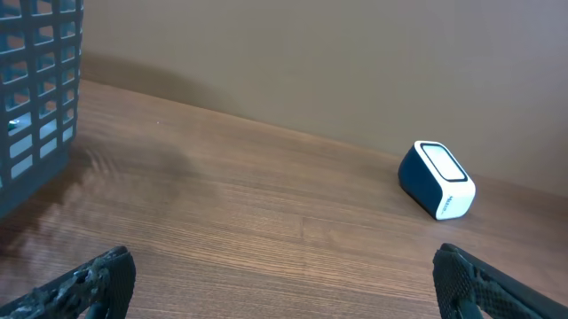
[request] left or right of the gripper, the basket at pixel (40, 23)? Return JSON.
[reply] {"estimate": "left"}
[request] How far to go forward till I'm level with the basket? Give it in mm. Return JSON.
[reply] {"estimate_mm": 183}
